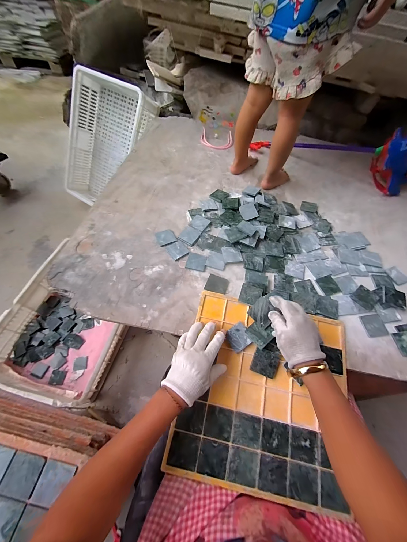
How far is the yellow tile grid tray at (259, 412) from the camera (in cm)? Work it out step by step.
Endpoints: (161, 466), (349, 509)
Physical span ≈ 37.9 cm
Span in pixels = √((349 − 161)² + (509 − 466)²) = 193 px
Focal length ≈ 200 px
Depth = focal length × physical span / span in pixels = 200 × 37.9 / 193 = 39.3 cm
